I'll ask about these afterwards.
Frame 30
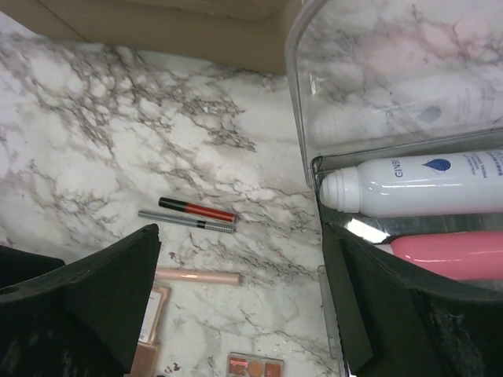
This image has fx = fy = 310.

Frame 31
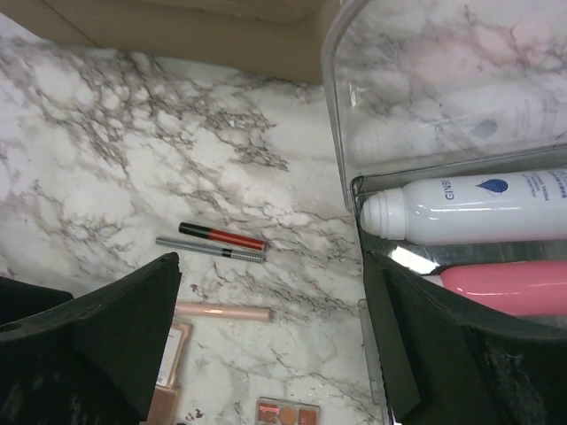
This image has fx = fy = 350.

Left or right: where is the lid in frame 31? right
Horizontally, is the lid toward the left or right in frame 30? right
